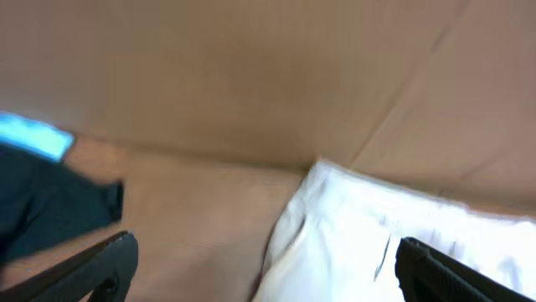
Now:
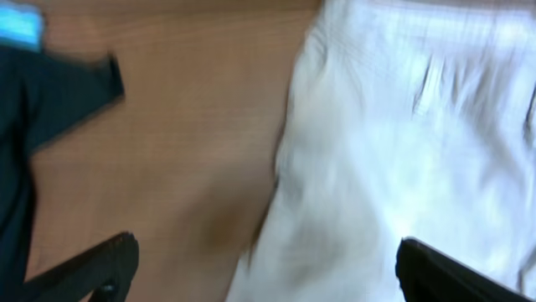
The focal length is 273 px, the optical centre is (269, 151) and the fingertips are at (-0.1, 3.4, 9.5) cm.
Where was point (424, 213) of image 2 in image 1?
out of view
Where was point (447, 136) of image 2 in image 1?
out of view
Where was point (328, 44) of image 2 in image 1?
[307, 210]
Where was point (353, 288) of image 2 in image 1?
out of view
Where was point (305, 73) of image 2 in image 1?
[285, 230]
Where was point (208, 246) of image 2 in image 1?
out of view
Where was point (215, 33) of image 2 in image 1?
[215, 177]
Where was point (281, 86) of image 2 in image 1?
[263, 236]
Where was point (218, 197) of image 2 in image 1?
out of view
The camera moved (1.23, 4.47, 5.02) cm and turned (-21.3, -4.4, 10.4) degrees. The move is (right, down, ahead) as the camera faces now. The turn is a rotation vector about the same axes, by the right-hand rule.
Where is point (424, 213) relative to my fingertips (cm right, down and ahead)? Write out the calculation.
Match in image 1: out of view, so can't triangulate
Depth by eye: about 24.6 cm
Right of the camera = (x - centre x) * depth / focal length = (424 - 269) * 24.6 / 273 = 14.0 cm
Down from the camera = (y - centre y) * depth / focal length = (213 - 151) * 24.6 / 273 = 5.6 cm
Offset = (right, down, depth) - fingertips = (14.0, 5.6, 24.6) - (-0.1, 3.4, 9.5) = (14.1, 2.2, 15.1) cm
If I closed now, would that point be between the fingertips? no
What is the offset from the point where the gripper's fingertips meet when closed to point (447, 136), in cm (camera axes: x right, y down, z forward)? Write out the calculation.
Match in image 1: out of view, so can't triangulate
Depth by eye: about 25.8 cm
Right of the camera: about 17.0 cm
Down from the camera: about -1.5 cm
Offset = (right, down, depth) - fingertips = (17.0, -1.5, 25.8) - (-0.1, 3.4, 9.5) = (17.1, -4.9, 16.3) cm
If I closed now, would that point be between the fingertips? no
